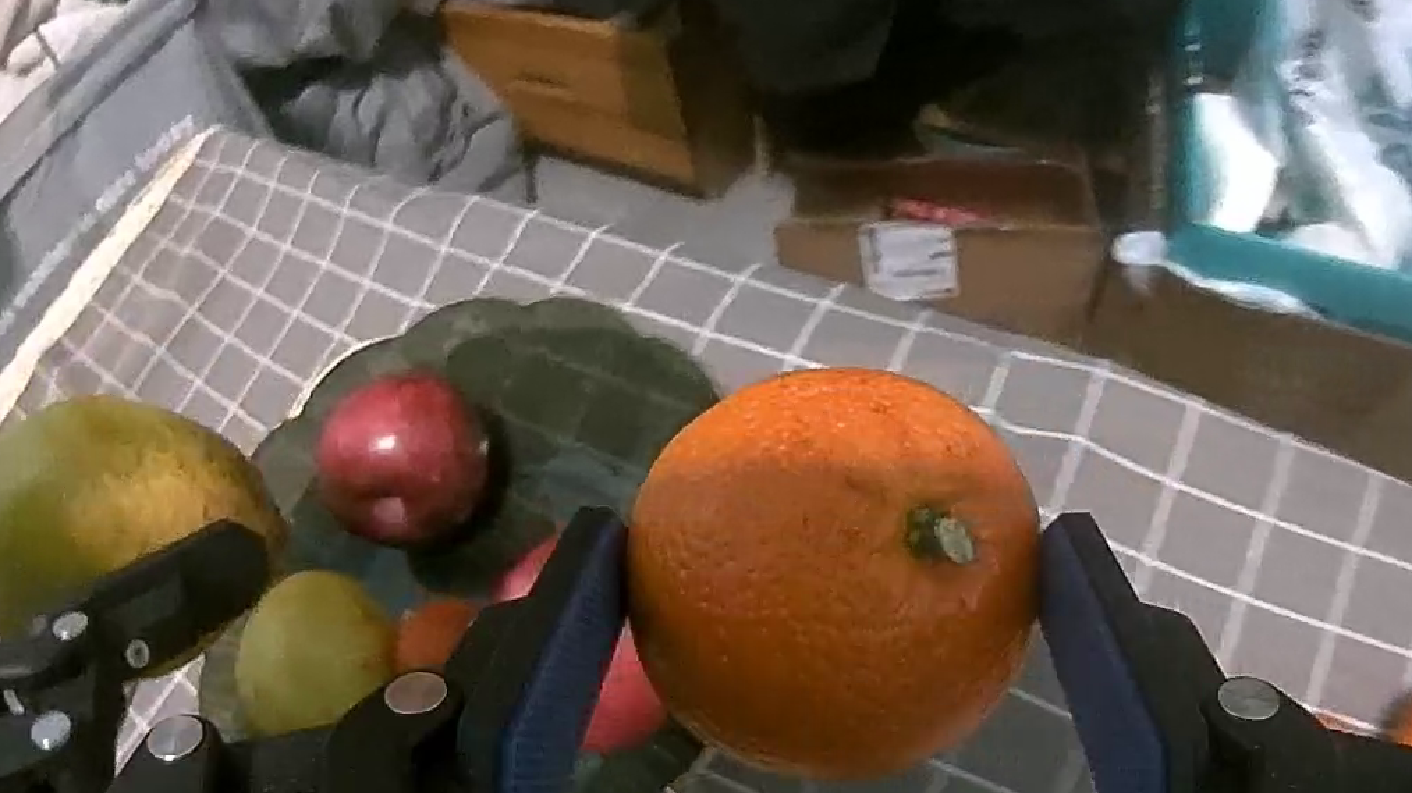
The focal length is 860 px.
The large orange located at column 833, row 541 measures 5.3 cm across.
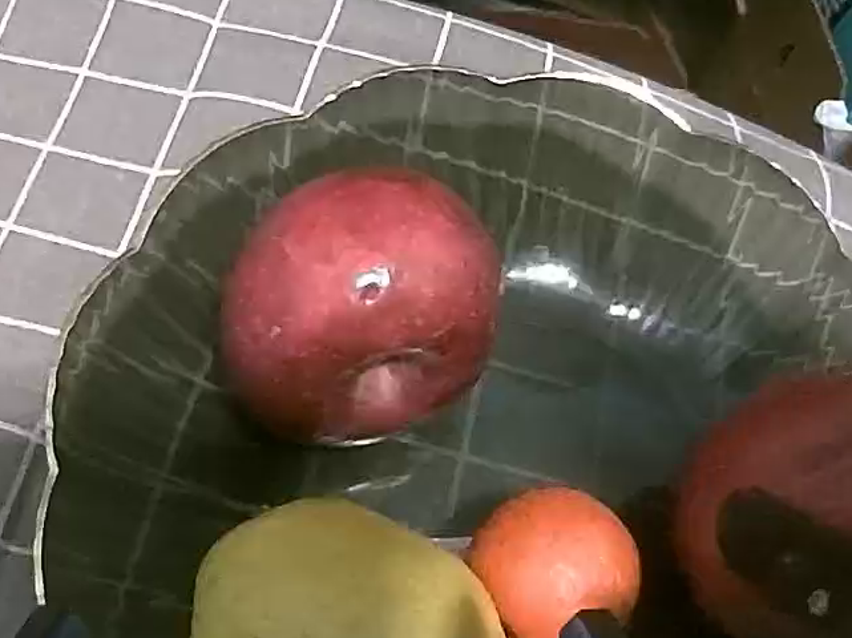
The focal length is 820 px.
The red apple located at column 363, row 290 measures 6.6 cm across.
